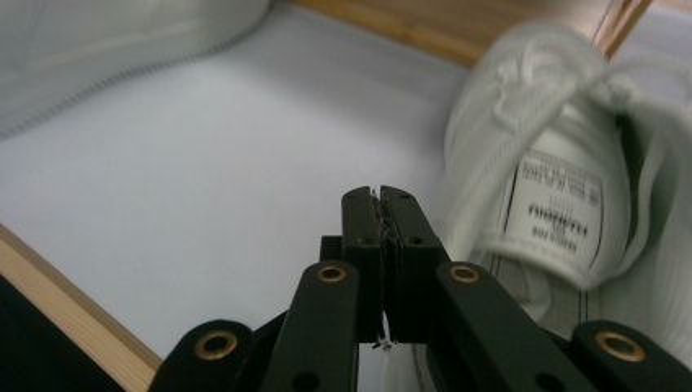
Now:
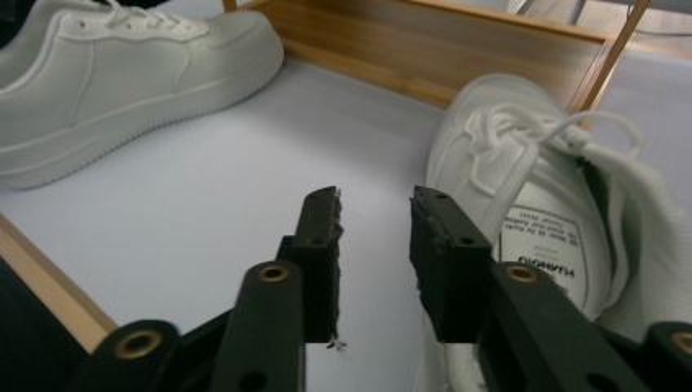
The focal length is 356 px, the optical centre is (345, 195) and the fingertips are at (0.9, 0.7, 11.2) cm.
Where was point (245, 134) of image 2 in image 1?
[229, 86]
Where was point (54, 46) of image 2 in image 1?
out of view
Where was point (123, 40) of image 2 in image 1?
out of view
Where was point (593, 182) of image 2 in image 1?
[628, 143]
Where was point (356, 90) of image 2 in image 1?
[354, 39]
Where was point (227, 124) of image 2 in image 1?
[207, 74]
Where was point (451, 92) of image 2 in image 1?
[460, 43]
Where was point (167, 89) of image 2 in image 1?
[134, 27]
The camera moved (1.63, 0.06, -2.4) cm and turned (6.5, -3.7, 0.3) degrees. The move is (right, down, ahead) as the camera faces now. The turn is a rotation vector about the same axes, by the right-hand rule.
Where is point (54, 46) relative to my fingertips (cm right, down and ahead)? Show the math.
In image 1: out of view, so can't triangulate
Depth by eye ~ 24.3 cm
Right of the camera ~ -20.0 cm
Down from the camera ~ -10.3 cm
From the fingertips = (right, down, depth) - fingertips = (-20.0, -10.3, 24.3) - (0.9, 0.7, 11.2) = (-20.9, -11.0, 13.1) cm
Is that point where the fingertips would close? no
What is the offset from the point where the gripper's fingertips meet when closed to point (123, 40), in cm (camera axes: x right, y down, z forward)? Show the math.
In image 1: out of view, so can't triangulate
Depth by eye ~ 26.9 cm
Right of the camera ~ -17.0 cm
Down from the camera ~ -11.9 cm
From the fingertips = (right, down, depth) - fingertips = (-17.0, -11.9, 26.9) - (0.9, 0.7, 11.2) = (-17.9, -12.6, 15.7) cm
Is that point where the fingertips would close? no
